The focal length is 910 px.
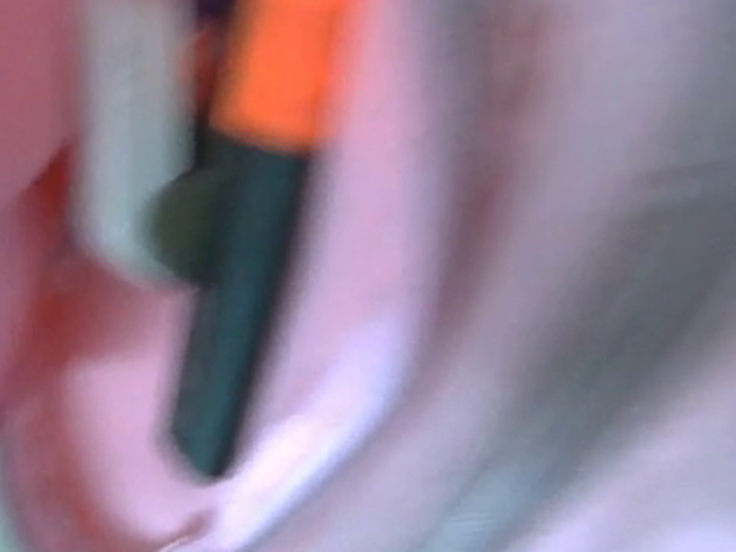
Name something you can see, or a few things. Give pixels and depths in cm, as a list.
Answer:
- orange-and-black stick (242, 230): 17.5 cm

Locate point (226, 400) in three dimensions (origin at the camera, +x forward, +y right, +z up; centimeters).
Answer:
(17.9, -2.8, -2.5)

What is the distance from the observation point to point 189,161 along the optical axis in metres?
0.19

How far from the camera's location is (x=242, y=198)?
17.5 centimetres

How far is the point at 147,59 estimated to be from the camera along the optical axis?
0.18m

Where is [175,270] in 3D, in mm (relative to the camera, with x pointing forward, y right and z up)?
(185, -39, 1)

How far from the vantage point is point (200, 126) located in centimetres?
18.8

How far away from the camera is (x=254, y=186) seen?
173 mm

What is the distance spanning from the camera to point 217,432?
0.591ft

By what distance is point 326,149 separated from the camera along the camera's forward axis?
166 millimetres

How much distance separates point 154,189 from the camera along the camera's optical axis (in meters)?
0.18
